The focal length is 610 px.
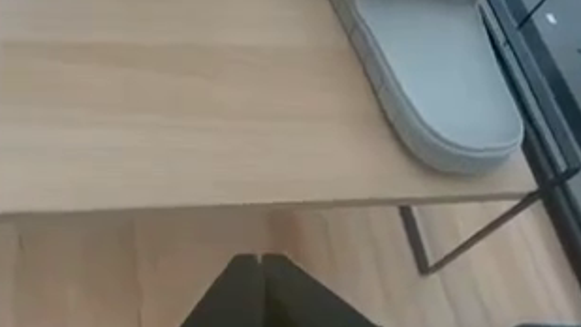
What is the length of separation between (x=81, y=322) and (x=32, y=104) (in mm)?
172

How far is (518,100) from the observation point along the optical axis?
443 mm

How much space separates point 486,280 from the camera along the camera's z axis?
54.1 centimetres

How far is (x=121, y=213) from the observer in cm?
33.1

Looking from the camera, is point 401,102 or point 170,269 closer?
point 401,102

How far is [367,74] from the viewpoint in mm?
429

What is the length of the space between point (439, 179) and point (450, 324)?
166mm

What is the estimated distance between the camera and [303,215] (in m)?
0.53

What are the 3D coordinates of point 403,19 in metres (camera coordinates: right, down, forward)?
(0.074, -0.096, 0.421)

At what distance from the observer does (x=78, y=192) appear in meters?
0.33

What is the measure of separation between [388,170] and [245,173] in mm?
93

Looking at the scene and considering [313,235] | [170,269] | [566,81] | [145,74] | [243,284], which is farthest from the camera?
[566,81]

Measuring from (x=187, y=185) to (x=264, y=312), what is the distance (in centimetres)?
27.1

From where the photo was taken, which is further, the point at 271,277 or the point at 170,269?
the point at 170,269

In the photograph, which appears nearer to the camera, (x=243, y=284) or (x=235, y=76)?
(x=243, y=284)

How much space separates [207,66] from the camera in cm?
39.4

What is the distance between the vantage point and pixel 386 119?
41.4cm

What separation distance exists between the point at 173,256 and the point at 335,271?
133 millimetres

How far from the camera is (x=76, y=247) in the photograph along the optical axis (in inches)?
17.79

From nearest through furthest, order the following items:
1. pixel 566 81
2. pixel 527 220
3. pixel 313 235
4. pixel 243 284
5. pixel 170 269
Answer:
pixel 243 284 < pixel 170 269 < pixel 313 235 < pixel 527 220 < pixel 566 81

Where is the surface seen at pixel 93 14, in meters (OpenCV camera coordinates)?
(-0.130, -0.098, 0.387)

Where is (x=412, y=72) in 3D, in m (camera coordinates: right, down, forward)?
(0.075, -0.058, 0.399)

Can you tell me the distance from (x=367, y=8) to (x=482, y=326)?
0.28m
